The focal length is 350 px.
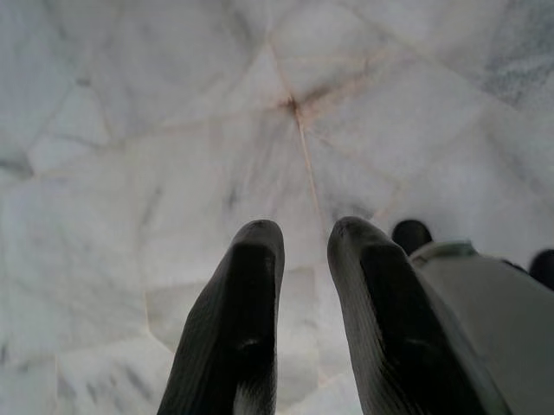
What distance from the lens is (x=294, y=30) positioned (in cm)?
70.5

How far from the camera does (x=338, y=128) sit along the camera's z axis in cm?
67.9

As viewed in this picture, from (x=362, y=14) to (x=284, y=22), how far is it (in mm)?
154

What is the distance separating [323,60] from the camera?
27.22 inches

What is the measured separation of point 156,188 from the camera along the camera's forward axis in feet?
2.46

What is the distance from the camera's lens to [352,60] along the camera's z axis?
681 mm

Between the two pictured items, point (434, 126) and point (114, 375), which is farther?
point (114, 375)

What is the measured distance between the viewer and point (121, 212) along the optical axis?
77.5cm

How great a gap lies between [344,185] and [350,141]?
3.37 inches

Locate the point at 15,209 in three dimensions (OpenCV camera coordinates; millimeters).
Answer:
(-636, 6, 842)

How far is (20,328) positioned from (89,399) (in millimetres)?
241

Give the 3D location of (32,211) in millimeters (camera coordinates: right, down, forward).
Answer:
(-589, 11, 834)

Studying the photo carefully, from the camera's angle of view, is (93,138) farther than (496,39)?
Yes

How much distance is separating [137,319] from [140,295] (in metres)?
0.05

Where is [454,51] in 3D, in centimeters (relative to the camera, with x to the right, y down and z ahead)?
(32.5, -29.0, 65.2)

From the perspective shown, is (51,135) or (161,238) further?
(51,135)

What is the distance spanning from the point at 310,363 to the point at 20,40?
1.00 m

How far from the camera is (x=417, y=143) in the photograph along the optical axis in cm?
65.3

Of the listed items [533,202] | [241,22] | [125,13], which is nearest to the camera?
[533,202]

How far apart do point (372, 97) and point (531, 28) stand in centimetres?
30.3

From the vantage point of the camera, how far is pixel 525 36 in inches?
25.00

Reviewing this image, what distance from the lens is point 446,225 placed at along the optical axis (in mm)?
638

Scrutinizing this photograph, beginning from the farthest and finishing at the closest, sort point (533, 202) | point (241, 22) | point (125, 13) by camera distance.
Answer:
point (125, 13) > point (241, 22) > point (533, 202)
